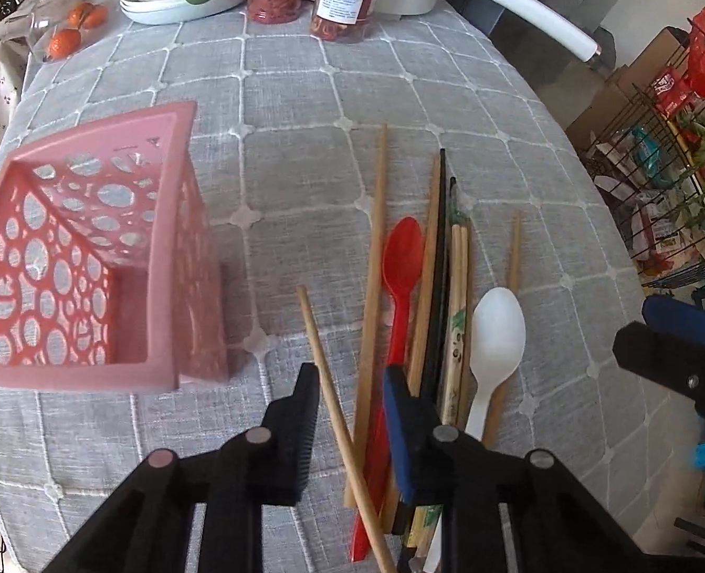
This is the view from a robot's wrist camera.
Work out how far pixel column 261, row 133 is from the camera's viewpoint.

19.1 cm

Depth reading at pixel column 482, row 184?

21.7 cm

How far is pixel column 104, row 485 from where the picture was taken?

10.4 cm

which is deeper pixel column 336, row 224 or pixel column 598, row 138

Pixel column 598, row 138

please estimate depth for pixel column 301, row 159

19.0 cm

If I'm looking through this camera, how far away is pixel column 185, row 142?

6.8 cm

